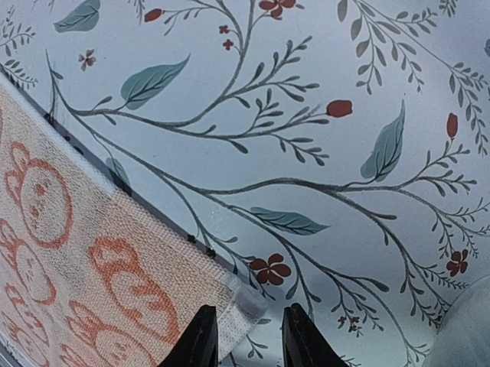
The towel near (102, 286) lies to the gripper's left.
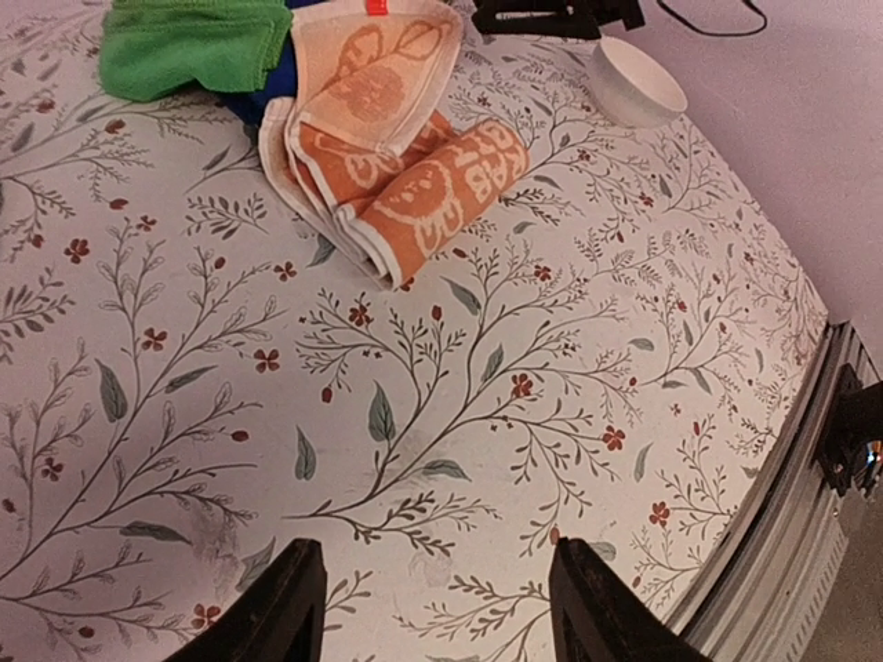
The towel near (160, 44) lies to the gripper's left.
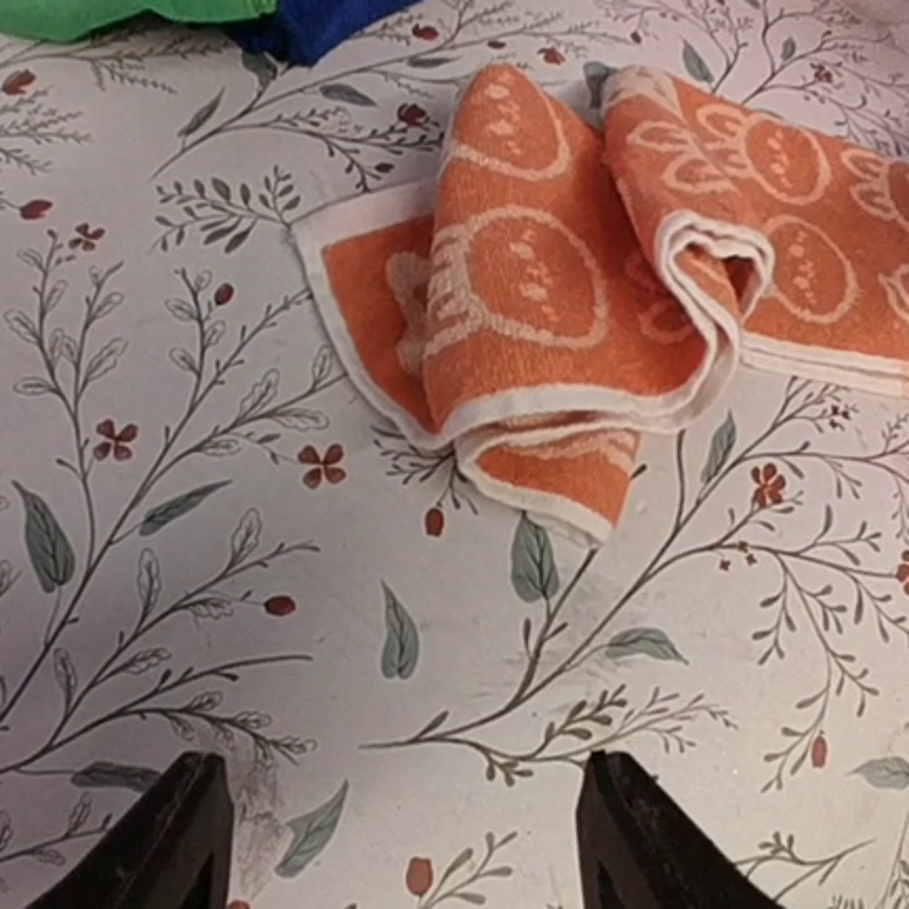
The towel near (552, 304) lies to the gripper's right.
